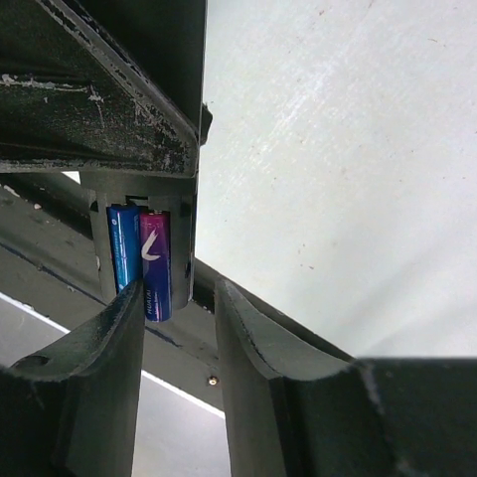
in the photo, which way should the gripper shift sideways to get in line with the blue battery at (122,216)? left
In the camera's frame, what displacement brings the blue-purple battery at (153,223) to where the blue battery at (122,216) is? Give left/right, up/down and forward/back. left by 10 mm, up by 2 mm and back by 2 mm
